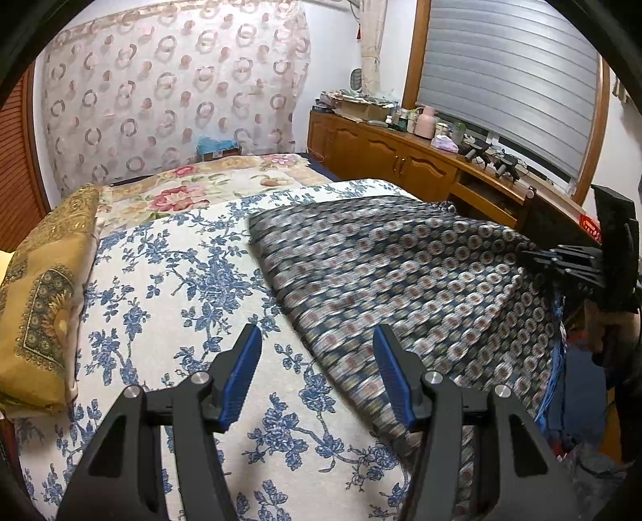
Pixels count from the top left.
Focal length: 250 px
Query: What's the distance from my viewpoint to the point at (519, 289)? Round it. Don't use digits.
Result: Twenty-one centimetres.
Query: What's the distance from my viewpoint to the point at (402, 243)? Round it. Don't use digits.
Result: Twenty-seven centimetres.
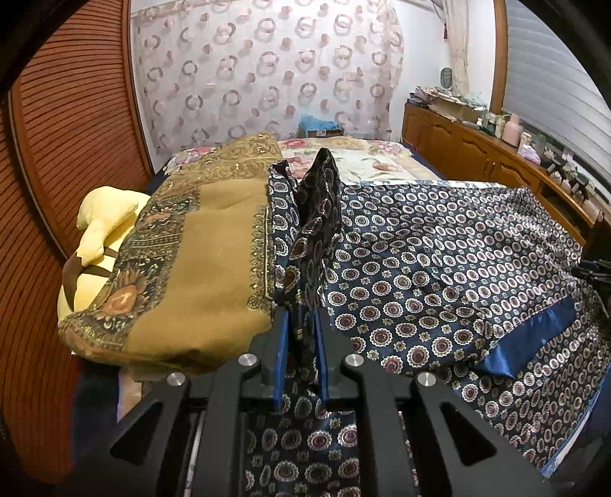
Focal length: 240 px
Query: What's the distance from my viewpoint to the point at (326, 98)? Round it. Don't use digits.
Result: One hundred sixty-eight centimetres.
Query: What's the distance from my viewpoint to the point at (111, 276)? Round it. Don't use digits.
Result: Fourteen centimetres.
